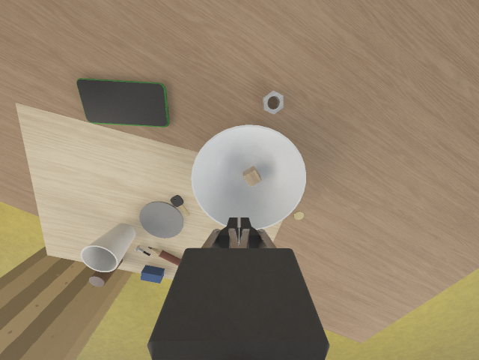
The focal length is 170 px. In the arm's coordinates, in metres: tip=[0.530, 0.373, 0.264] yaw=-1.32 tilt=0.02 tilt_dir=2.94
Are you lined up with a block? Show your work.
Block: at (251, 176)
Spot straight below the gripper: (240, 172)
Gap right in the picture ≈ 0.022 m
Gap up in the picture ≈ 0.003 m
Picture right, in the arm's axes = (cos(yaw), sin(yaw)) = (cos(-1.32), sin(-1.32)) = (0.248, -0.969)
Picture up, in the arm's axes = (-sin(yaw), cos(yaw)) = (0.969, 0.248)
Move = gap right * picture right + gap up * picture up = 0.022 * (0.248, -0.969) + 0.003 * (0.969, 0.248) = (0.008, -0.021) m
Goal = tip + move = (0.530, 0.373) + (0.008, -0.021) = (0.538, 0.352) m
Distance to move = sqrt(0.008^2 + (-0.021)^2) = 0.022 m
Lined up (within 0.02 m)? 0.022 >= 0.02, so no
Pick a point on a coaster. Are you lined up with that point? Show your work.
Coaster: at (161, 220)
Spot straight below the gripper: (240, 172)
Gap right in the picture ≈ -0.182 m
Gap up in the picture ≈ -0.119 m
Picture right, in the arm's axes = (cos(yaw), sin(yaw)) = (cos(-1.32), sin(-1.32)) = (0.248, -0.969)
Picture up, in the arm's axes = (-sin(yaw), cos(yaw)) = (0.969, 0.248)
Move = gap right * picture right + gap up * picture up = -0.182 * (0.248, -0.969) + (-0.119) * (0.969, 0.248) = (-0.160, 0.147) m
Goal = tip + move = (0.530, 0.373) + (-0.160, 0.147) = (0.370, 0.520) m
Distance to move = sqrt((-0.160)^2 + 0.147^2) = 0.217 m
Lined up (within 0.02 m)? 0.217 >= 0.02, so no
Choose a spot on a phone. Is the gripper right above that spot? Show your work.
Phone: at (124, 102)
Spot straight below the gripper: (240, 172)
Gap right in the picture ≈ -0.202 m
Gap up in the picture ≈ 0.129 m
Picture right, in the arm's axes = (cos(yaw), sin(yaw)) = (cos(-1.32), sin(-1.32)) = (0.248, -0.969)
Picture up, in the arm's axes = (-sin(yaw), cos(yaw)) = (0.969, 0.248)
Move = gap right * picture right + gap up * picture up = -0.202 * (0.248, -0.969) + 0.129 * (0.969, 0.248) = (0.075, 0.228) m
Goal = tip + move = (0.530, 0.373) + (0.075, 0.228) = (0.605, 0.601) m
Distance to move = sqrt(0.075^2 + 0.228^2) = 0.240 m
Lined up (within 0.02 m)? 0.240 >= 0.02, so no
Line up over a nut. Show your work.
Nut: at (279, 102)
Spot straight below the gripper: (240, 172)
Gap right in the picture ≈ 0.066 m
Gap up in the picture ≈ 0.131 m
Picture right, in the arm's axes = (cos(yaw), sin(yaw)) = (cos(-1.32), sin(-1.32)) = (0.248, -0.969)
Picture up, in the arm's axes = (-sin(yaw), cos(yaw)) = (0.969, 0.248)
Move = gap right * picture right + gap up * picture up = 0.066 * (0.248, -0.969) + 0.131 * (0.969, 0.248) = (0.143, -0.031) m
Goal = tip + move = (0.530, 0.373) + (0.143, -0.031) = (0.673, 0.342) m
Distance to move = sqrt(0.143^2 + (-0.031)^2) = 0.146 m
Lined up already (within 0.02 m)? 0.146 >= 0.02, so no
